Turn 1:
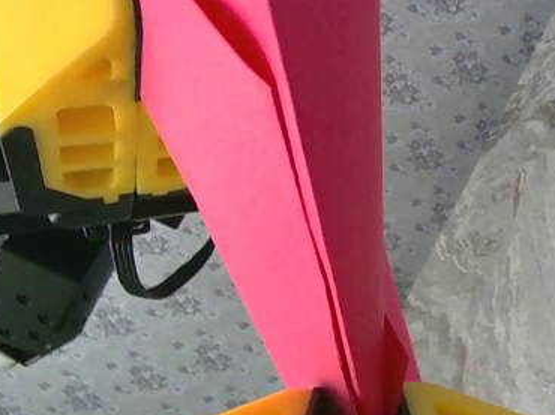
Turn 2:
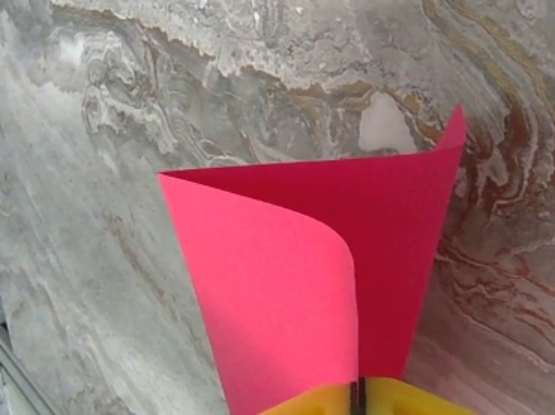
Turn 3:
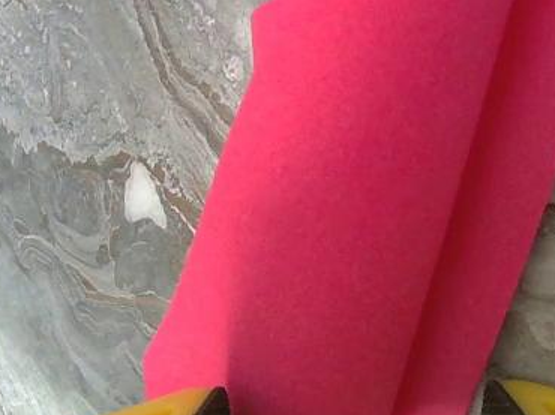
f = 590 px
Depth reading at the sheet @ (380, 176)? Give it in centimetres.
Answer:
Around 7.3 centimetres.
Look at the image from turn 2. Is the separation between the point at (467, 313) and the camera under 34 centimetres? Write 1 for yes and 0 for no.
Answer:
1
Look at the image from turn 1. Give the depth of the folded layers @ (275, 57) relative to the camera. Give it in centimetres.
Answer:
Around 6.3 centimetres.
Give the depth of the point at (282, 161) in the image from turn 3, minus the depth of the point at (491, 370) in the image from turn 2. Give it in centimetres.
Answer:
-7.3 centimetres.
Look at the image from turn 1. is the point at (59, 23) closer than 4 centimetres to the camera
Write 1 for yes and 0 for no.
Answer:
0
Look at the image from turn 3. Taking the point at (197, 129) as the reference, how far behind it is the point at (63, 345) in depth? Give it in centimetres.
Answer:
Around 8.1 centimetres.
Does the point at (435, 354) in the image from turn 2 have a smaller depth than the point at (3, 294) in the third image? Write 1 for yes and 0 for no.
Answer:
1
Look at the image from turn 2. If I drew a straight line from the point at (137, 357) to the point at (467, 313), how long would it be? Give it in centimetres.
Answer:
Around 25.5 centimetres.
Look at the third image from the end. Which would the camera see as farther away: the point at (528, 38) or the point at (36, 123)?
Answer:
The point at (528, 38).
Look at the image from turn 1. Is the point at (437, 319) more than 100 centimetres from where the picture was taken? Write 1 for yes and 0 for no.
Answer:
0
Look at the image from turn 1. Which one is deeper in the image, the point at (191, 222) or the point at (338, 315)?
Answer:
The point at (191, 222).
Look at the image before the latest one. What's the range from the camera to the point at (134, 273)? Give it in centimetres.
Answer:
Around 33.6 centimetres.
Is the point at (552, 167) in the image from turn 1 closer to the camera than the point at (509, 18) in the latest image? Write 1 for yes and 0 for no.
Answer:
0
